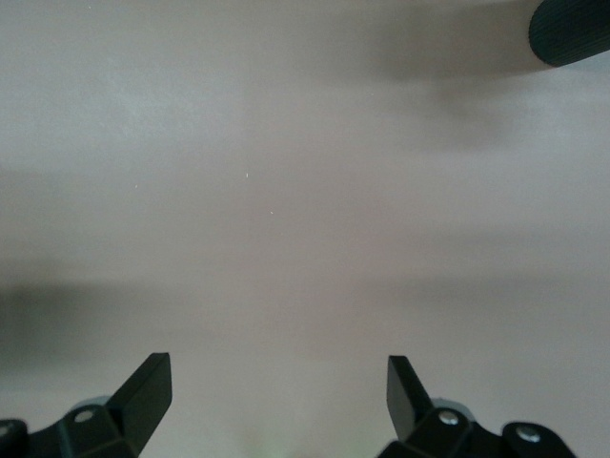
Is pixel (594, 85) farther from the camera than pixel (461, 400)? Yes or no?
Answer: no
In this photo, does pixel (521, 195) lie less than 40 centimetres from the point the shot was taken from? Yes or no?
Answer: no
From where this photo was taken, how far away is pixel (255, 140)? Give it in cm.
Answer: It's roughly 54.4 centimetres from the lens.
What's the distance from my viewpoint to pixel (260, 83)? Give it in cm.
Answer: Roughly 52.8 centimetres.
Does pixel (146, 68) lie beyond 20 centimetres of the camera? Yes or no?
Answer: yes
